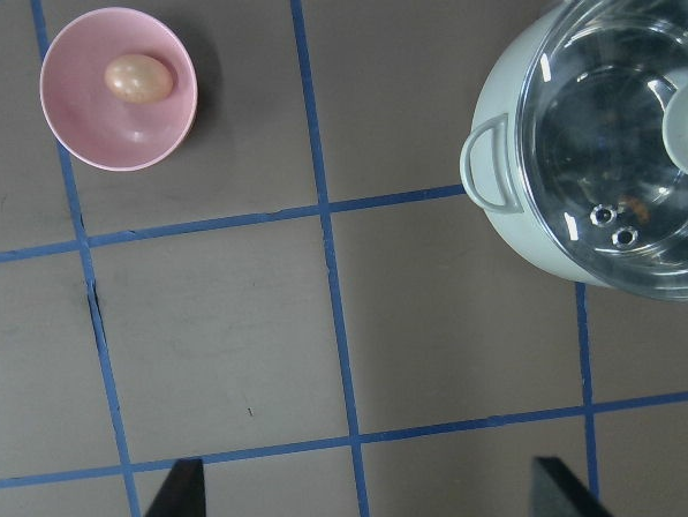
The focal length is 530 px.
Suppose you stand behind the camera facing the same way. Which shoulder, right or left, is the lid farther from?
Left.
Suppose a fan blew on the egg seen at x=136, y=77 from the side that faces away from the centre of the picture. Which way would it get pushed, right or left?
Right.
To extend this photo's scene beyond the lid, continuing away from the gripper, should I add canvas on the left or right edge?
Right.
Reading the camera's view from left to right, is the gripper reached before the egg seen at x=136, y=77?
No.
